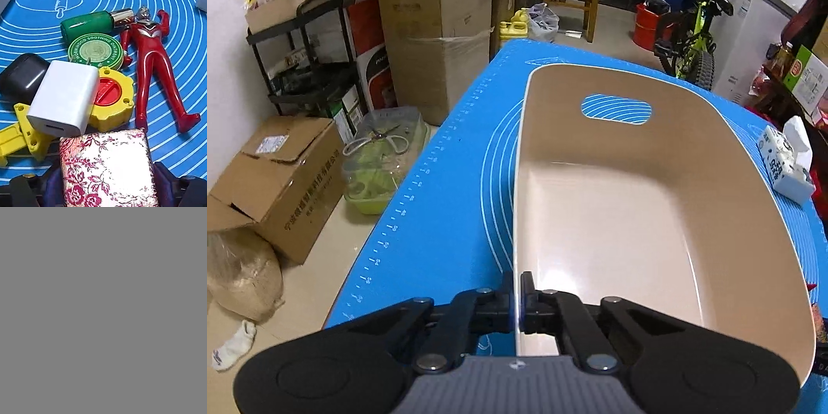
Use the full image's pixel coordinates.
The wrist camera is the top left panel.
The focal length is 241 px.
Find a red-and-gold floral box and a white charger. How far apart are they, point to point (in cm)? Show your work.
Red-and-gold floral box: at (110, 180), depth ≈ 11.7 cm
White charger: at (64, 101), depth ≈ 14.6 cm
Offset in the image plane ≈ 5.0 cm
Depth offset = 14.6 - 11.7 = 2.9 cm
Distance = sqrt(offset in the image plane^2 + depth offset^2) = sqrt(5.0^2 + 2.9^2) = 5.8 cm
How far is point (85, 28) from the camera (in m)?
0.224
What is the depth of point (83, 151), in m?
0.125
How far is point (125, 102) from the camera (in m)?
0.177
